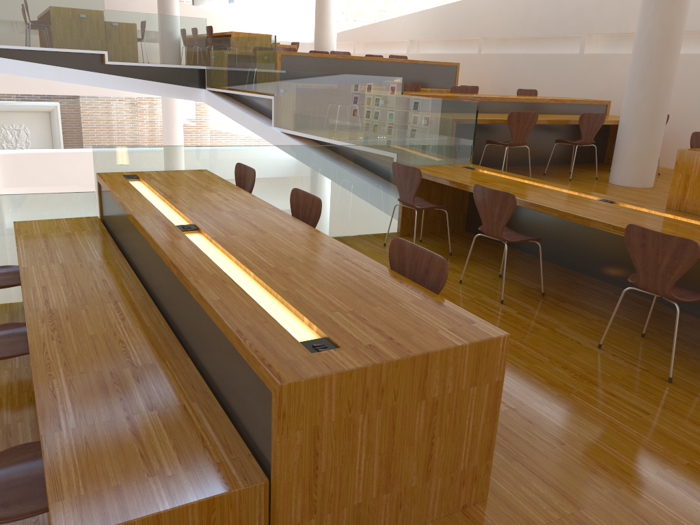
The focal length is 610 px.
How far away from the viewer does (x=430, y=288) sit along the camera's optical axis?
2.33m

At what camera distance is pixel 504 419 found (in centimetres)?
251

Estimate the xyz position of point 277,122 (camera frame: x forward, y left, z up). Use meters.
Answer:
(8.48, 1.01, 1.96)

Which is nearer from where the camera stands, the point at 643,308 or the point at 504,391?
the point at 504,391

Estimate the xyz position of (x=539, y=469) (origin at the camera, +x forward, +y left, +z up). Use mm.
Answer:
(2202, -687, -751)

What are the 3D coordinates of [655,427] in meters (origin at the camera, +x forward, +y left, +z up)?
(2.51, -1.27, -0.68)

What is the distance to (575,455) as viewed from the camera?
7.53 ft

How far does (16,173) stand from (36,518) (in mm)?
13046

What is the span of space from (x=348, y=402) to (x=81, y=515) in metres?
0.70

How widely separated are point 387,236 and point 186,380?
3002 mm

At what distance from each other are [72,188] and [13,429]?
12.9m

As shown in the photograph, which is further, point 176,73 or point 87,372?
point 176,73

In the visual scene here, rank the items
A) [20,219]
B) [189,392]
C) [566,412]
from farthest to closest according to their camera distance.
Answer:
[20,219] → [566,412] → [189,392]

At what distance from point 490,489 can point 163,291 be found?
1547mm

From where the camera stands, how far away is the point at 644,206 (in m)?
3.92

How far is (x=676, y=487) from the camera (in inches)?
84.2

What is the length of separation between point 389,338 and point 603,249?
306 cm

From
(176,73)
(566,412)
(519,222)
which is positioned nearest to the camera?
(566,412)

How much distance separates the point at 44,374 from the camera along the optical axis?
6.88 feet

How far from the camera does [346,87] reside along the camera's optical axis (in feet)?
22.9

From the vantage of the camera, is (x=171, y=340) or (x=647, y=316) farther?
(x=647, y=316)

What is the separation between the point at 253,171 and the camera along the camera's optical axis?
4010mm

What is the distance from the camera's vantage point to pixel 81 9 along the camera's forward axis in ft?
30.3
